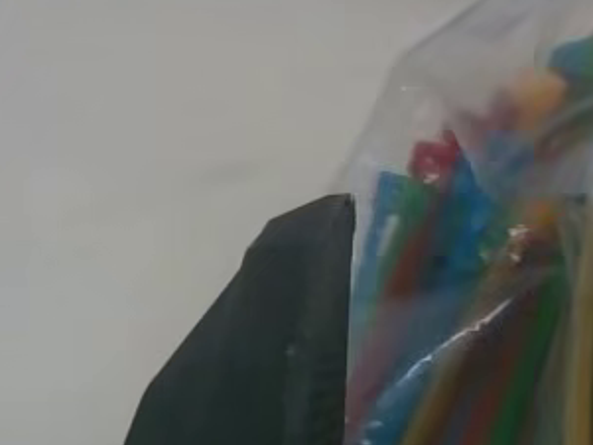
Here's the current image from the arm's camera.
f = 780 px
In this image, is pixel (231, 386) over 9 centimeters away from the camera?
=> Nope.
How far off is pixel (268, 302) from whoever took this picture? A rough figure will do.
=> 7 centimeters.
What is the Euclidean distance between pixel (162, 388) and pixel (268, 325)? A rough figure will do.
=> 1 centimeter.
Pixel (268, 325) — depth? A rough figure will do.
=> 7 centimeters.
